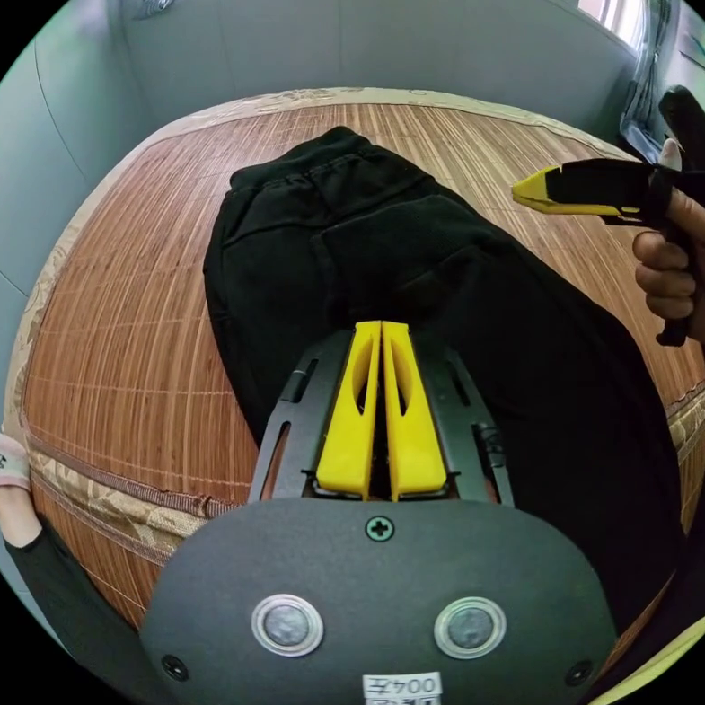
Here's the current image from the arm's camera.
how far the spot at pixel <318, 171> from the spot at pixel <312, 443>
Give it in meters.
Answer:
0.288 m.
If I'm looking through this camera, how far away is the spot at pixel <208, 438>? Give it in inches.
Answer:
7.3 in.
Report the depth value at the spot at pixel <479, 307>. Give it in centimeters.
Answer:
18.0 cm.
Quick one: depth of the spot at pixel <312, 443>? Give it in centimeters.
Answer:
7.3 cm.
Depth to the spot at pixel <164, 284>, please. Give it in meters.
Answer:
0.246 m.
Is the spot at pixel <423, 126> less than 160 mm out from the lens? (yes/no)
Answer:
No.
